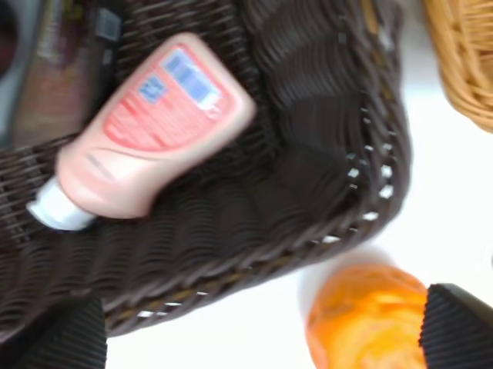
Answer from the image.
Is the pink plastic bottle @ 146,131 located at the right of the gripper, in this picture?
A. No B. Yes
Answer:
A
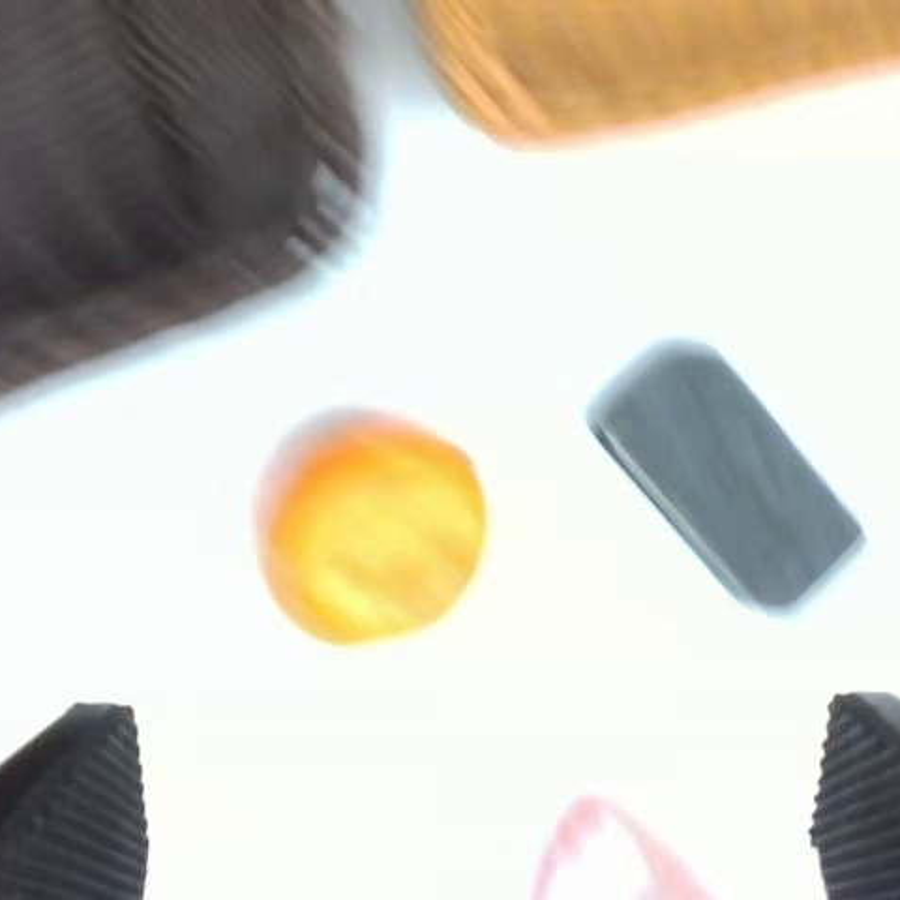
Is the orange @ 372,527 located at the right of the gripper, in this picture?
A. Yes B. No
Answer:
B
